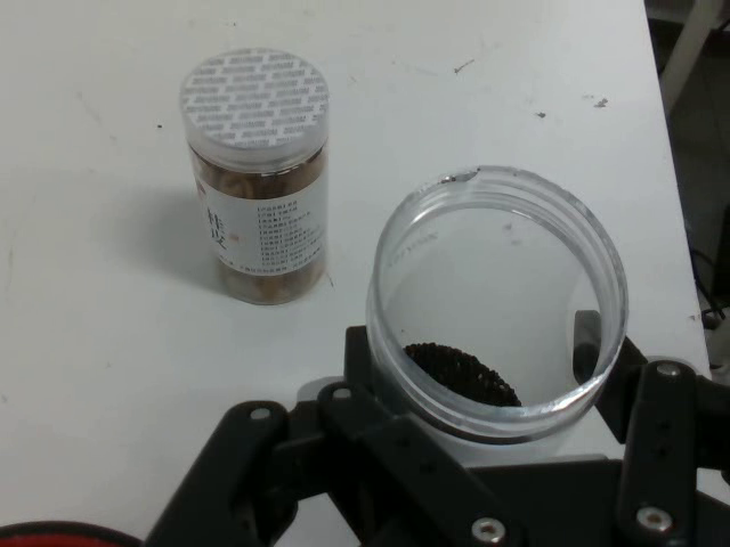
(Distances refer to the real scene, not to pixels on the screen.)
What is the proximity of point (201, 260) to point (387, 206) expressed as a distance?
11.5 centimetres

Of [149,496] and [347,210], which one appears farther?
[347,210]

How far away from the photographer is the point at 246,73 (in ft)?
0.99

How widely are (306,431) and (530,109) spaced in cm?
38.8

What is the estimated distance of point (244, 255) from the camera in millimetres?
337

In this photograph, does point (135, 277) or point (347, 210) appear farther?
point (347, 210)

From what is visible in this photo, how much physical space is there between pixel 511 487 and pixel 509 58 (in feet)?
1.47

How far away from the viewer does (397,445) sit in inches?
4.52

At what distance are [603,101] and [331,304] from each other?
0.26 m

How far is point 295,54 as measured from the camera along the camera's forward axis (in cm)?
49.9

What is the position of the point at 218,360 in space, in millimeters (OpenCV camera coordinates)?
(-75, 45, 352)

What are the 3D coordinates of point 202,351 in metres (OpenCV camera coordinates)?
(-0.084, 0.040, 0.355)

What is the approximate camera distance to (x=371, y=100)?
18.67 inches

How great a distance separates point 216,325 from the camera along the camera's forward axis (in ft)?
1.20

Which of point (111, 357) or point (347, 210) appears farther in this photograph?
point (347, 210)

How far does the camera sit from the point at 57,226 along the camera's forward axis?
0.40 metres

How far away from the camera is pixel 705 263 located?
1101 mm
